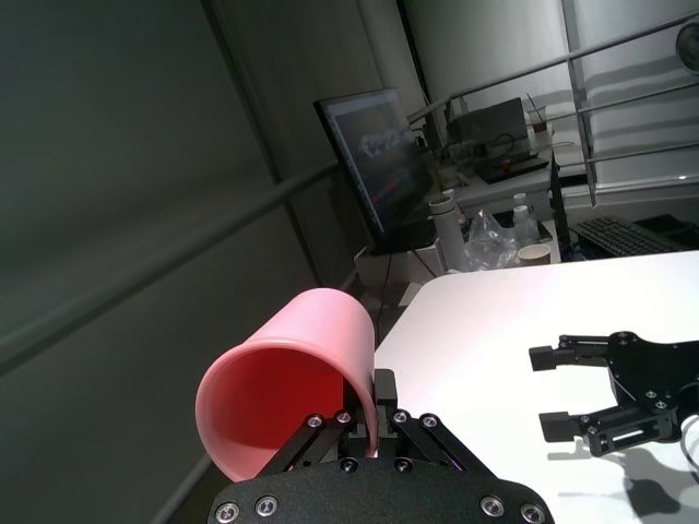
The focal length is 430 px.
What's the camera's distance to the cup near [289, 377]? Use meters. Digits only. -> 0.201
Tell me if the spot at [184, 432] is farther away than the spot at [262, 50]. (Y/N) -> N.
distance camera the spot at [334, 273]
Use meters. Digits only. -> 1.613
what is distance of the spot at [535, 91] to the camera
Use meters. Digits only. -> 2.868
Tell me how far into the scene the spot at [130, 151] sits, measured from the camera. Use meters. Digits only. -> 0.937
